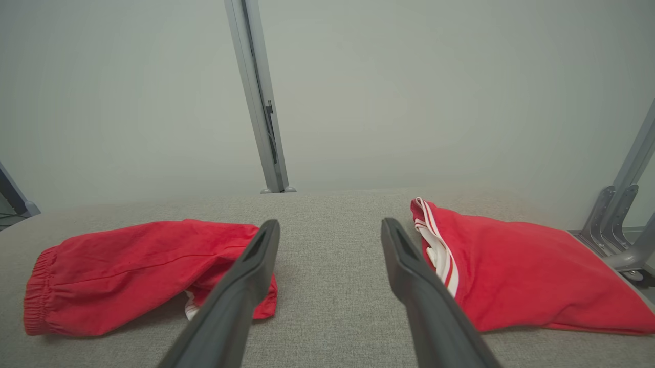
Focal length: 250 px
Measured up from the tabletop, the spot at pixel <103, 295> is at 2.2 cm.
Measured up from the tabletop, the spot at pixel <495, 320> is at 1.5 cm.
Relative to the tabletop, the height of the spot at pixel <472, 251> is 3.8 cm.
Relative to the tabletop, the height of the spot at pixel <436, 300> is 15.6 cm.
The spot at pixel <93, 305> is 1.5 cm above the tabletop.
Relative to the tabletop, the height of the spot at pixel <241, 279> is 15.7 cm.
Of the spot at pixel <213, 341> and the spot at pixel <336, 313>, the spot at pixel <336, 313> is lower.
